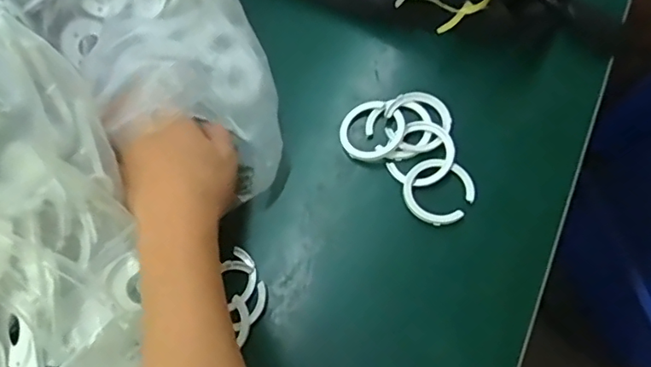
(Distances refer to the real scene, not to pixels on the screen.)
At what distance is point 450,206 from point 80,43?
1.126 ft

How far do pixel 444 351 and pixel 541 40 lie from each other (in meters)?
0.260

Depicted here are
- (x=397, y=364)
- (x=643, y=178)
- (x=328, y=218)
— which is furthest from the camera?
(x=643, y=178)

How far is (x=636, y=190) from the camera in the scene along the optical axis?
4.264ft

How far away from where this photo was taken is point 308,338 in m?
0.383

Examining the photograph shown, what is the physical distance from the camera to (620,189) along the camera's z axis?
1310mm

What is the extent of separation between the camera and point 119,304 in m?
0.348

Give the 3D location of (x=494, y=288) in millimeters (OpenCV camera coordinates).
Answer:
(119, 74, 378)

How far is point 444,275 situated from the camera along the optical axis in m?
0.383

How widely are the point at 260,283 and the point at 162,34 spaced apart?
0.215 metres

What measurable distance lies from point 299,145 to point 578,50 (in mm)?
240

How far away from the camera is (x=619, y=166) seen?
1310 mm

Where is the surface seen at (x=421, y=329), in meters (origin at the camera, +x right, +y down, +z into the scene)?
(0.068, 0.103, 0.376)

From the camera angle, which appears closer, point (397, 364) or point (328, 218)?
point (397, 364)

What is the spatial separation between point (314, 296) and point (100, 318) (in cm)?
14.7

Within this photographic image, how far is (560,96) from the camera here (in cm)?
43.9

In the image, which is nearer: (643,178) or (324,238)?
(324,238)

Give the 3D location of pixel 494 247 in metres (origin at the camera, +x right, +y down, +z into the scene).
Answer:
(0.122, 0.046, 0.390)

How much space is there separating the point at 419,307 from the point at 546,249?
103 mm

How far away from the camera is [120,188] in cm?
38.3

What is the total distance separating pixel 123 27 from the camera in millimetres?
436

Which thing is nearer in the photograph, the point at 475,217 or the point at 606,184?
the point at 475,217

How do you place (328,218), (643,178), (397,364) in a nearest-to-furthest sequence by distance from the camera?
(397,364)
(328,218)
(643,178)
